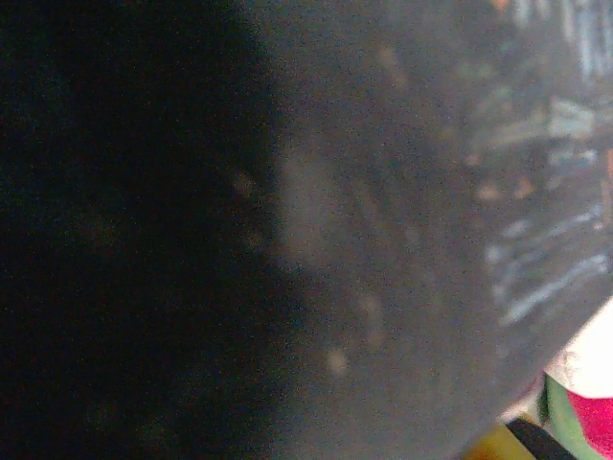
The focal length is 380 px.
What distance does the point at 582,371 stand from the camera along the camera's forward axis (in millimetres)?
174

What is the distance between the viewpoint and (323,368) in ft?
0.224

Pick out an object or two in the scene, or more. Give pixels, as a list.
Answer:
- tin (536,240)

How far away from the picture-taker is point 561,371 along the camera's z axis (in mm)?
183

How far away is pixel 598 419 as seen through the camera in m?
0.191
